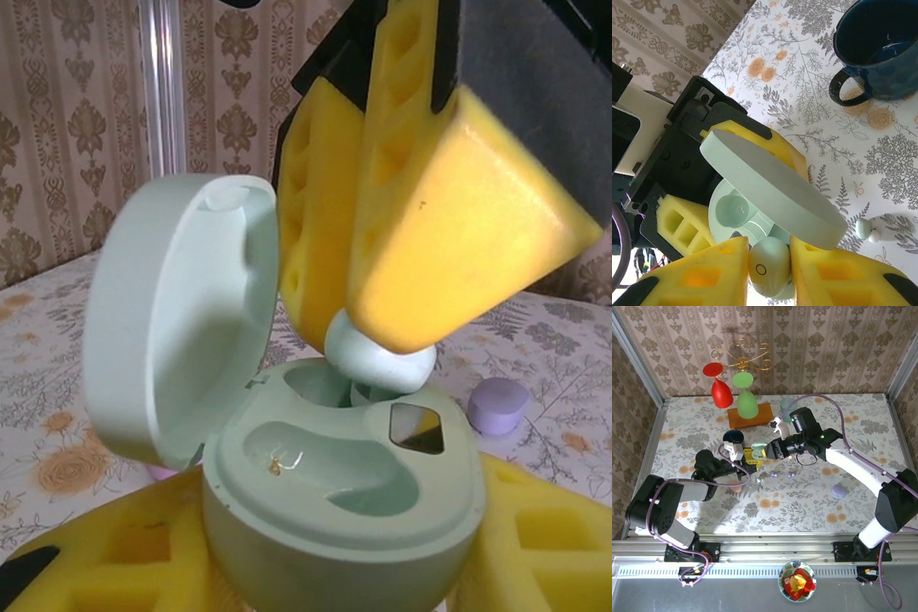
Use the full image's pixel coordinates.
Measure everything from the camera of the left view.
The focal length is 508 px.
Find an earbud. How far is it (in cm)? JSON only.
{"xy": [379, 359], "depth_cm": 8.6}
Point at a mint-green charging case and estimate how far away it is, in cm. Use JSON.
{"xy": [347, 489], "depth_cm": 7.0}
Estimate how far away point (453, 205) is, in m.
0.074
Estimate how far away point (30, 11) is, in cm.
55.7
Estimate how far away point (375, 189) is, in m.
0.084
